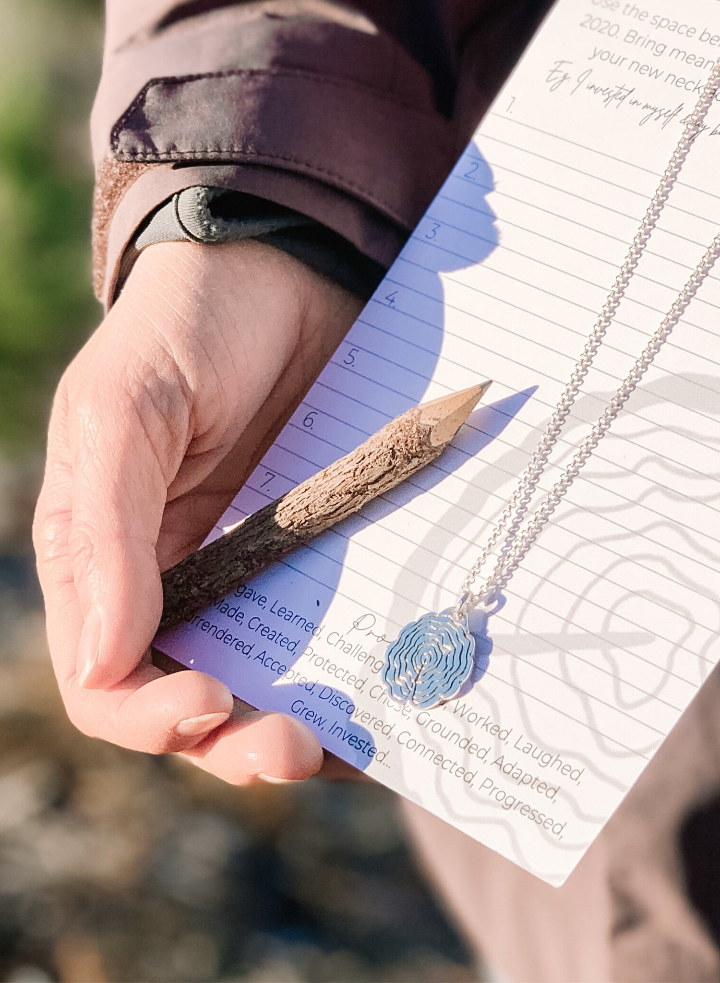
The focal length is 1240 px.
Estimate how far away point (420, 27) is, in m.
0.30
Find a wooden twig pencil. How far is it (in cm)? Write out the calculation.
Position in the image: (315, 505)
Edge pixels: (158, 629), (489, 384)
Size in pixels = sqrt((489 - 158)**2 + (629 - 384)**2) = 412 px
Actual size ~ 8.2 cm
Distance = focal length * actual size / size in pixels = 1240 * 8.2 / 412 = 24.7 cm
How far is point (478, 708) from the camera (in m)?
0.23
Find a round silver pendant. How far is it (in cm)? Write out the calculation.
Position in the image: (429, 661)
Edge pixels: (396, 700), (462, 621)
Size in pixels = sqrt((462 - 396)**2 + (700 - 621)**2) = 103 px
Actual size ~ 1.9 cm
Distance = focal length * actual size / size in pixels = 1240 * 1.9 / 103 = 22.9 cm
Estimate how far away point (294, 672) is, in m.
0.24
